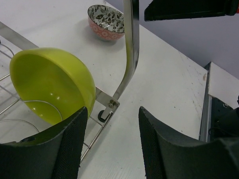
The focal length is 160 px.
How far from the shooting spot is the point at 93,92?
0.186 m

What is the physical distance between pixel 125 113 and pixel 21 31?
0.961ft

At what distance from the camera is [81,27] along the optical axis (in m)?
0.435

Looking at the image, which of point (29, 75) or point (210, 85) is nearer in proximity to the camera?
point (29, 75)

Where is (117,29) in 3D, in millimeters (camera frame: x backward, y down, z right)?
(-458, -177, -5)

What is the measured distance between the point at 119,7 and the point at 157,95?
1.310 ft

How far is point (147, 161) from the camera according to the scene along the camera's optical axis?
0.102 metres

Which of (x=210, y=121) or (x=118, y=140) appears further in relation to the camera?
(x=210, y=121)

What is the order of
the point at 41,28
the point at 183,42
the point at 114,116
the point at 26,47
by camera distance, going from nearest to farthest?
the point at 26,47
the point at 114,116
the point at 41,28
the point at 183,42

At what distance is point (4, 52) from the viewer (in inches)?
11.73

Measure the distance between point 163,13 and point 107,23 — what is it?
0.324m

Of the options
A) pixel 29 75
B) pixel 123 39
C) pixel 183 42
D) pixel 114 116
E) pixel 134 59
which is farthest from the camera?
pixel 183 42

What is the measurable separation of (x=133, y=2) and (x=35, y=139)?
0.133 meters

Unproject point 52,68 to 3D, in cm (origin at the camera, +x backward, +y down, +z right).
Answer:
(-21.0, -2.9, -9.1)

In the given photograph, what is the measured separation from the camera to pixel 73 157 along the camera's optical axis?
100 mm

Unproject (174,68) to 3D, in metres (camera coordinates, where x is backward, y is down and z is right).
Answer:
(-0.491, -0.068, 0.175)

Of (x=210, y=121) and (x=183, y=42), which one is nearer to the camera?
(x=210, y=121)

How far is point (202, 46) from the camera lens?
0.574 meters

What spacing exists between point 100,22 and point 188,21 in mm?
313

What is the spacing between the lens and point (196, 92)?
1.500 ft

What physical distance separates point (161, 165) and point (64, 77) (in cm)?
18.0

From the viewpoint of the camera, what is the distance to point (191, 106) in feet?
1.348

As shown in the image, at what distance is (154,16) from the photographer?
174 mm
